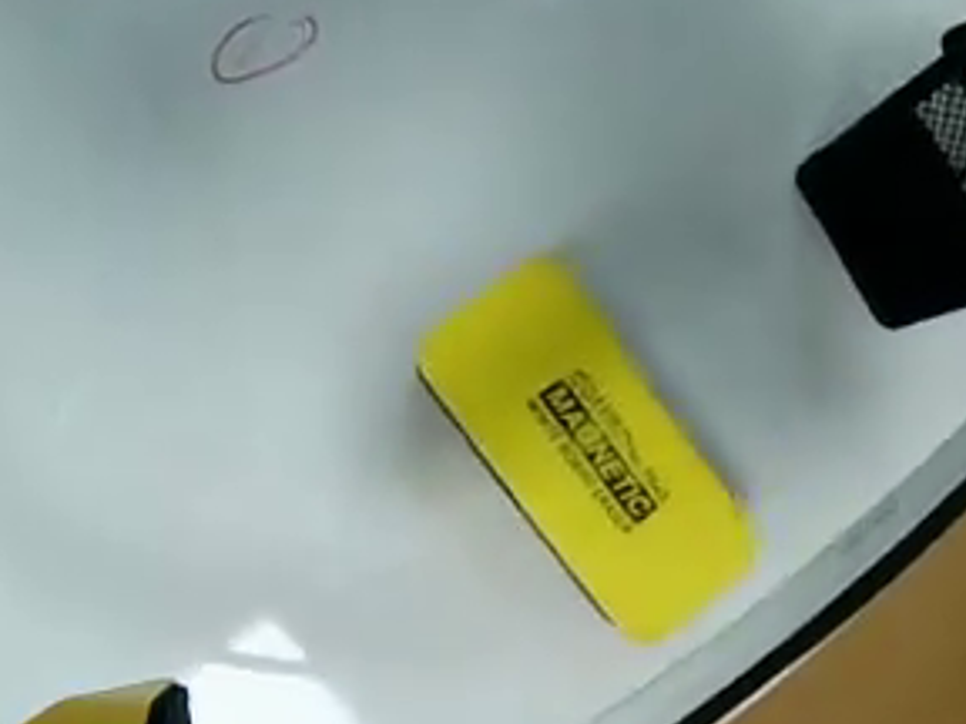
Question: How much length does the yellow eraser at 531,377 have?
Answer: 10.9cm

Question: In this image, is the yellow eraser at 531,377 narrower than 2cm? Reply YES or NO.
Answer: NO

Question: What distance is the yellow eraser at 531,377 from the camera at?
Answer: 19.3cm

